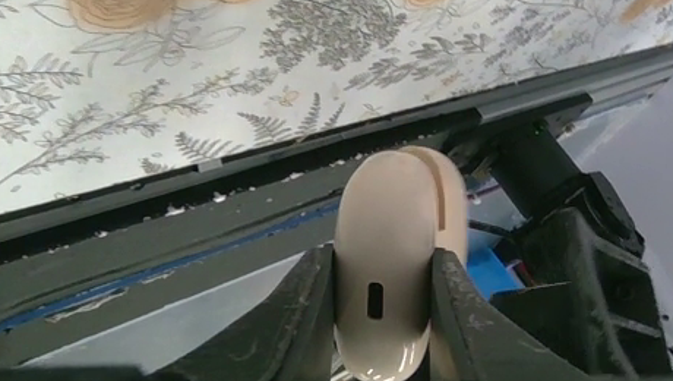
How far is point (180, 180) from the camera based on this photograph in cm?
32.4

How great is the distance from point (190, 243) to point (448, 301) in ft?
0.979

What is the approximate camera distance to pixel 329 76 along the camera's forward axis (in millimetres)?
313

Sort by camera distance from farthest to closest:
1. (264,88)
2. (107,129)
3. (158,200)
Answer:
(158,200) → (264,88) → (107,129)

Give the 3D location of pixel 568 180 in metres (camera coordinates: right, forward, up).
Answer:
(0.190, 0.500, 0.008)

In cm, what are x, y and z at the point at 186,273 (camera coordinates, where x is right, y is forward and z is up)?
(-9.4, 41.1, -5.2)

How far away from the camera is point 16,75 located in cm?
20.9

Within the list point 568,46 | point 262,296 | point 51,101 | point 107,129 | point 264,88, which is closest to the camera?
point 51,101

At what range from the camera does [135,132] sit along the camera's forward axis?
267 millimetres

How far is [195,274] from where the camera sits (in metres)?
0.422

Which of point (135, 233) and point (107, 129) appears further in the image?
point (135, 233)

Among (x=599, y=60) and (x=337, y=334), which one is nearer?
(x=337, y=334)

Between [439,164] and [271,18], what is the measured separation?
123 millimetres

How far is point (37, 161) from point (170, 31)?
0.075 meters

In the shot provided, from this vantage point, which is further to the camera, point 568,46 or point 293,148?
point 568,46

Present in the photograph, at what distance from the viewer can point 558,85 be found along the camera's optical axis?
52.6 cm

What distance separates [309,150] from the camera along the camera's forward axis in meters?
0.383

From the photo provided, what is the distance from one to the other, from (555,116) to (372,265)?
0.461 m

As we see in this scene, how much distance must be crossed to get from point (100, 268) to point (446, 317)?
0.289m

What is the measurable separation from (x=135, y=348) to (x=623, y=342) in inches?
14.56

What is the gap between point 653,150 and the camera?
0.766 metres

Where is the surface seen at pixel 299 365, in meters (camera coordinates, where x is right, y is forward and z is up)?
(-0.005, 0.085, -0.023)

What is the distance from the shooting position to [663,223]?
783 mm
